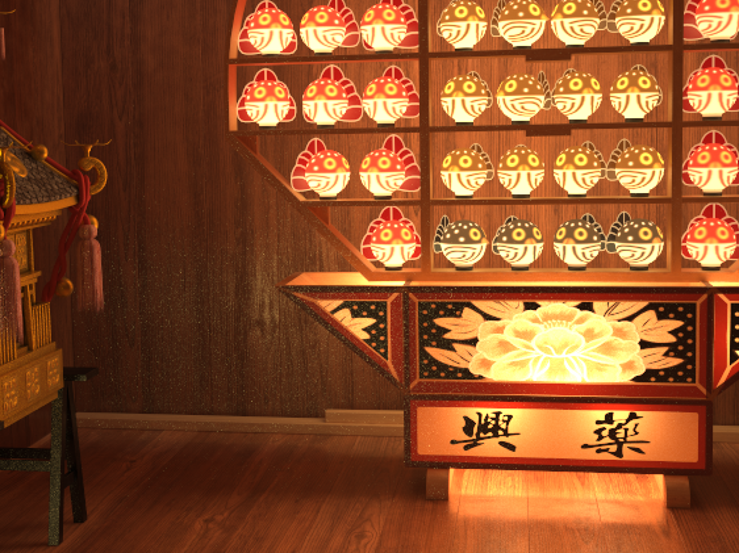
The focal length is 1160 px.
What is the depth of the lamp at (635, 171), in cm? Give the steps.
Opposite edges: (612, 150), (658, 183)
Physical span ≈ 16.7 cm
Apparent span = sqrt((658 - 612)^2 + (183 - 150)^2) = 57 px
Depth = focal length * physical span / apparent span = 1160 * 16.7 / 57 = 339.9 cm
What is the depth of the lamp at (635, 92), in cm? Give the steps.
Opposite edges: (617, 112), (654, 76)
Physical span ≈ 15.1 cm
Apparent span = sqrt((654 - 617)^2 + (112 - 76)^2) = 52 px
Depth = focal length * physical span / apparent span = 1160 * 15.1 / 52 = 336.8 cm
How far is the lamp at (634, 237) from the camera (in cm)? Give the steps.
Opposite edges: (612, 222), (658, 257)
Physical span ≈ 17.1 cm
Apparent span = sqrt((658 - 612)^2 + (257 - 222)^2) = 58 px
Depth = focal length * physical span / apparent span = 1160 * 17.1 / 58 = 342.0 cm
